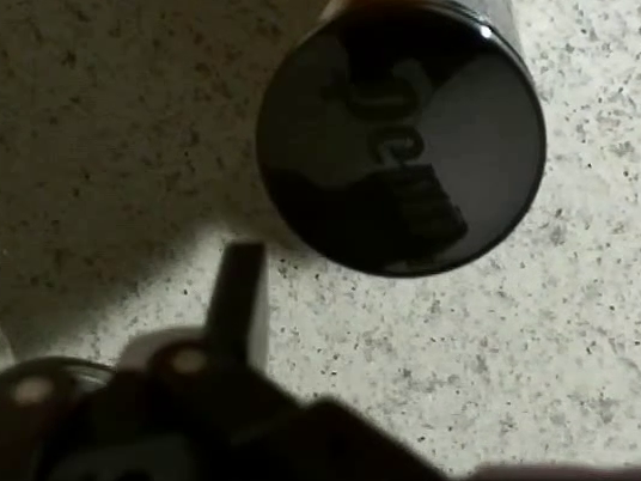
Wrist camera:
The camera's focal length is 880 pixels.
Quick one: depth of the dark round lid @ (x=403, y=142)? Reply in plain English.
The distance between the lens and the dark round lid @ (x=403, y=142) is 0.229 m.
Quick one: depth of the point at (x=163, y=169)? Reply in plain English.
The distance between the lens and the point at (x=163, y=169) is 0.484 m.
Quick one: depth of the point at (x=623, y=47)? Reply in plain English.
The distance between the lens and the point at (x=623, y=47) is 0.418 m.
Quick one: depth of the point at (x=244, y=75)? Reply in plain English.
The distance between the lens and the point at (x=244, y=75) is 0.452 m.
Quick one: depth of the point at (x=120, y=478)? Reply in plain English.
The distance between the lens and the point at (x=120, y=478) is 0.116 m.
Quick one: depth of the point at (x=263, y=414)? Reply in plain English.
The distance between the lens and the point at (x=263, y=414) is 0.101 m.
